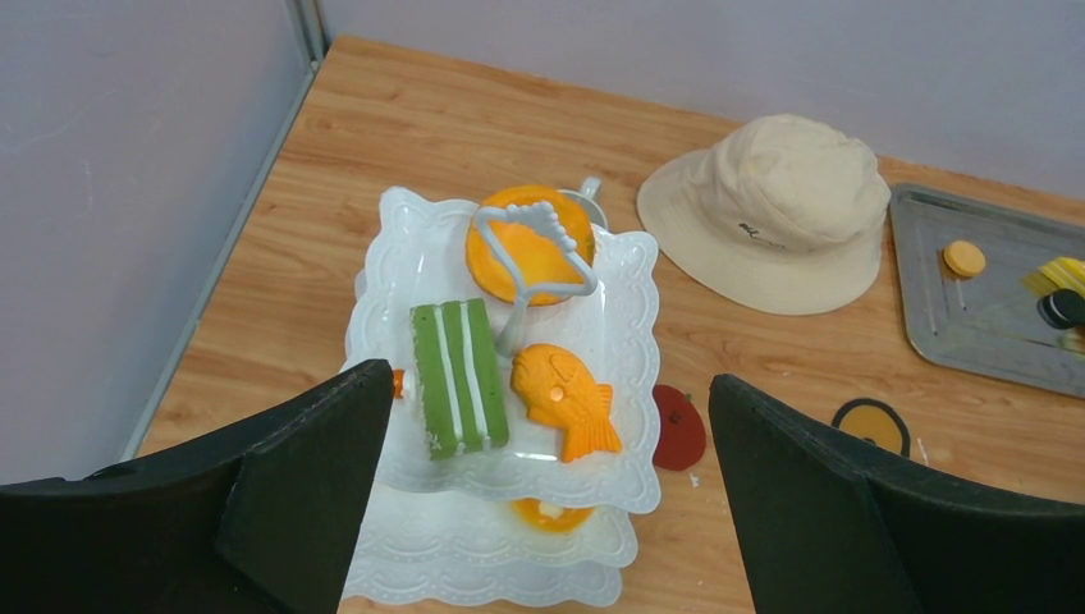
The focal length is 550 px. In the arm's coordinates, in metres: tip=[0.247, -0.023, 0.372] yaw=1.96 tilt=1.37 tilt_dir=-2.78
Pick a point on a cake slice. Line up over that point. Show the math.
Cake slice: at (461, 395)
Going straight down, the gripper lands at: (515, 470)
Error right in the picture ~ -0.026 m
Error up in the picture ~ 0.024 m
Picture right, in the arm's axes = (cos(yaw), sin(yaw)) = (cos(1.96), sin(1.96)) = (-0.379, 0.925)
Picture up, in the arm's axes = (-sin(yaw), cos(yaw)) = (-0.925, -0.379)
Move = error right * picture right + error up * picture up = -0.026 * (-0.379, 0.925) + 0.024 * (-0.925, -0.379) = (-0.012, -0.033) m
New position = tip + move = (0.247, -0.023) + (-0.012, -0.033) = (0.235, -0.056) m
Distance to move = sqrt((-0.012)**2 + (-0.033)**2) = 0.035 m
Lined up before moving (within 0.02 m)? 0.035 >= 0.02, so no
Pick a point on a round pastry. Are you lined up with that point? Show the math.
Round pastry: at (540, 261)
Going straight down, the gripper lands at: (515, 470)
Error right in the picture ~ 0.004 m
Error up in the picture ~ 0.089 m
Picture right, in the arm's axes = (cos(yaw), sin(yaw)) = (cos(1.96), sin(1.96)) = (-0.379, 0.925)
Picture up, in the arm's axes = (-sin(yaw), cos(yaw)) = (-0.925, -0.379)
Move = error right * picture right + error up * picture up = 0.004 * (-0.379, 0.925) + 0.089 * (-0.925, -0.379) = (-0.084, -0.030) m
New position = tip + move = (0.247, -0.023) + (-0.084, -0.030) = (0.163, -0.053) m
Distance to move = sqrt((-0.084)**2 + (-0.030)**2) = 0.089 m
Lined up (within 0.02 m)? 0.089 >= 0.02, so no
